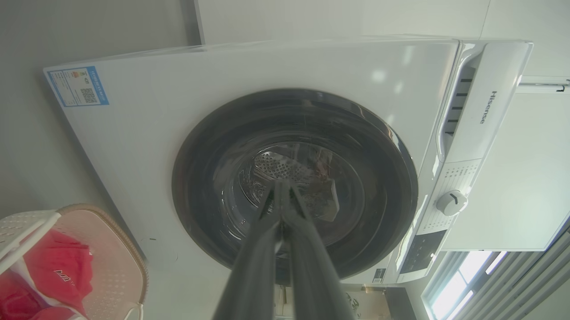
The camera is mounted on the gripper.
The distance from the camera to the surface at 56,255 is 368mm.
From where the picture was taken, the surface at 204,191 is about 445mm away.
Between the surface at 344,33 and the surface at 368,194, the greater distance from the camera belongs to the surface at 344,33.
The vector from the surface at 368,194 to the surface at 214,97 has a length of 338mm.
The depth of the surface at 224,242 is 498mm.
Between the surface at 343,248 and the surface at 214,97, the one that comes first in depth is the surface at 214,97.
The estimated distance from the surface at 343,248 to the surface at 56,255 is 559mm.
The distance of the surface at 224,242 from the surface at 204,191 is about 136mm.
